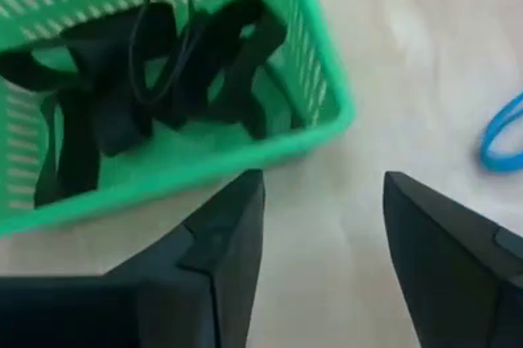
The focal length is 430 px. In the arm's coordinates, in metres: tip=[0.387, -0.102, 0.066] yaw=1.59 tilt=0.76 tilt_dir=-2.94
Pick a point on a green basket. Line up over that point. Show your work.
Green basket: pixel (5, 1)
Where the gripper would land: (343, 224)
Error right in the picture ≈ -0.141 m
Error up in the picture ≈ 0.091 m
Picture right, in the arm's axes = (cos(yaw), sin(yaw)) = (cos(1.59), sin(1.59)) = (-0.019, 1.000)
Picture up, in the arm's axes = (-sin(yaw), cos(yaw)) = (-1.000, -0.019)
Move = error right * picture right + error up * picture up = -0.141 * (-0.019, 1.000) + 0.091 * (-1.000, -0.019) = (-0.088, -0.143) m
New position = tip + move = (0.387, -0.102) + (-0.088, -0.143) = (0.299, -0.245) m
Distance to move = sqrt((-0.088)^2 + (-0.143)^2) = 0.168 m
Lined up to begin with (within 0.02 m)? 0.168 >= 0.02, so no
